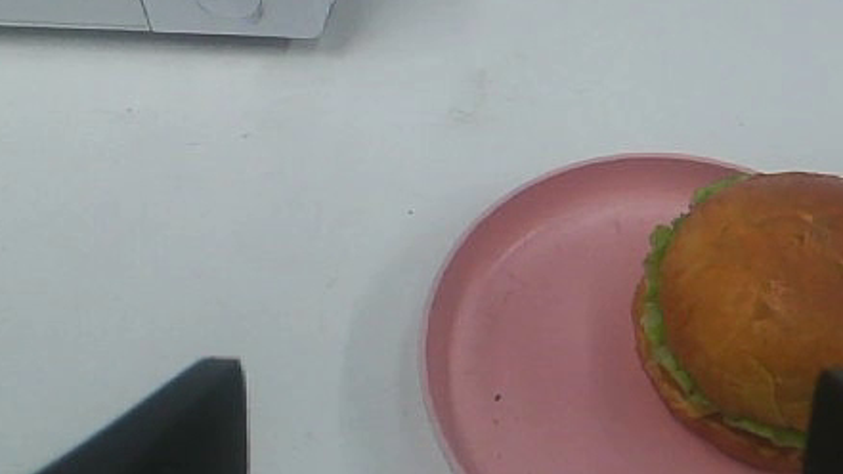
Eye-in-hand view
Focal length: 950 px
The lateral move that lines the hand up with the round pink plate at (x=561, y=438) is 13 mm to the right.
The straight-line distance between the gripper tips and the burger is 209 mm.
The vertical component of the round pink plate's offset from the gripper axis, in the wrist image, is 152 mm down.
The axial distance from the jaws to the round pink plate is 208 mm.
